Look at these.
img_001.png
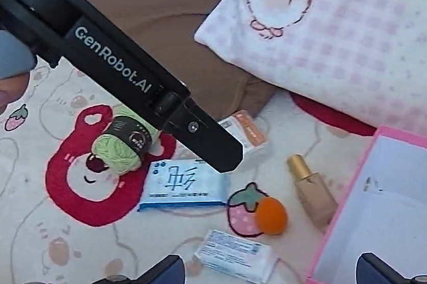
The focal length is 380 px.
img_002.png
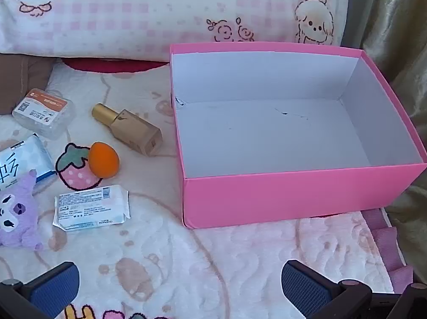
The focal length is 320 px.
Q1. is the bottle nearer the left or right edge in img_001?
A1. right

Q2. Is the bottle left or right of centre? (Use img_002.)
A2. left

